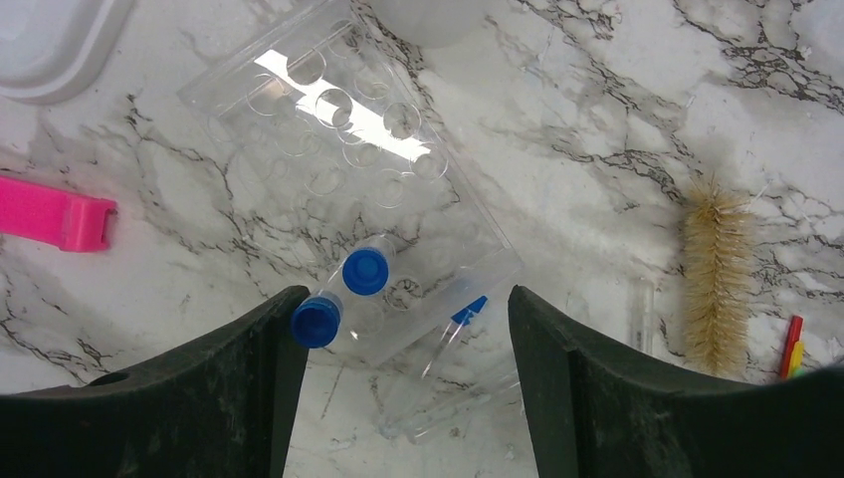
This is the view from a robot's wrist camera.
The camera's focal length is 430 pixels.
If the camera focused exactly on the white lid, would the blue cap seen at <364, 266> be blurred because it lies in front of the focus or behind the focus?
A: in front of the focus
B: behind the focus
A
Does the white lid fall inside the left half of the frame?
A: yes
B: no
A
From which side of the photo should a sideways-moving cover start so that the blue cap seen at <364, 266> stays visible longer than the white lid, right or left?
A: left
B: right
A
With a depth crop keeping only points closer than some threshold, which of the white lid or the blue cap seen at <364, 266> could be kept while the other is removed?
A: the blue cap
B: the white lid
A
Measuring in pixels up from the bottom edge of the photo, is the blue cap seen at <364, 266> at a greater height than the white lid?
A: no
B: yes
A
